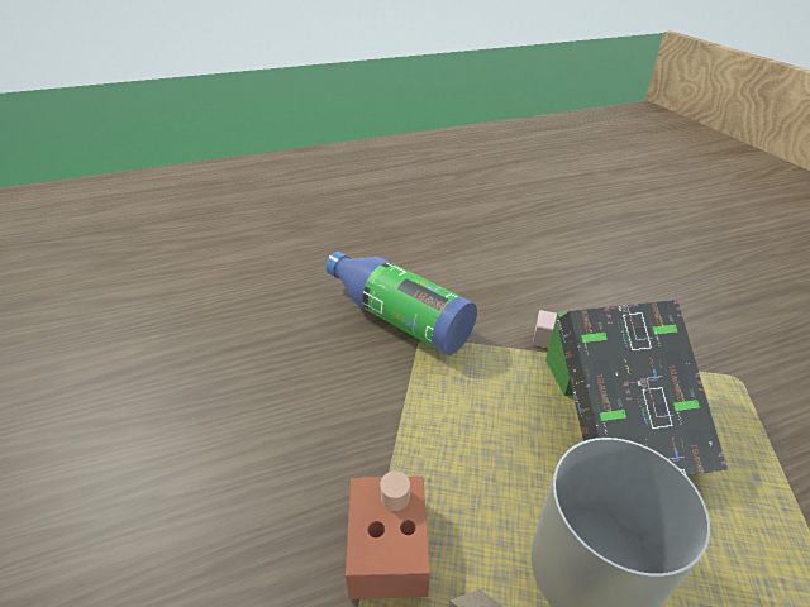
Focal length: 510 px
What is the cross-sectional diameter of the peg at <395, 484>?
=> about 0.8 inches
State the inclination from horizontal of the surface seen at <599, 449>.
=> about 90°
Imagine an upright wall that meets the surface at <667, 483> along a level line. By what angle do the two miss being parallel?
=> about 0°
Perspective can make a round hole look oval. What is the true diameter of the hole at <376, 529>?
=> about 0.5 inches
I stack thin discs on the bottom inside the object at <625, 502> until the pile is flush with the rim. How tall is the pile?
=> about 3.6 inches
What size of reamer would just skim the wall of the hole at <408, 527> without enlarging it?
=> about 0.4 inches
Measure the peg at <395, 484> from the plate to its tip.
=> about 0.7 inches
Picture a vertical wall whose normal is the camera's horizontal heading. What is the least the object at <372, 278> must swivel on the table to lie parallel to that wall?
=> about 40°
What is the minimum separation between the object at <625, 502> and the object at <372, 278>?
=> about 7.2 inches
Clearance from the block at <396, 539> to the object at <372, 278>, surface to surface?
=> about 6.1 inches
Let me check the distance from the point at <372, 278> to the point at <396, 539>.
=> about 11.1 inches
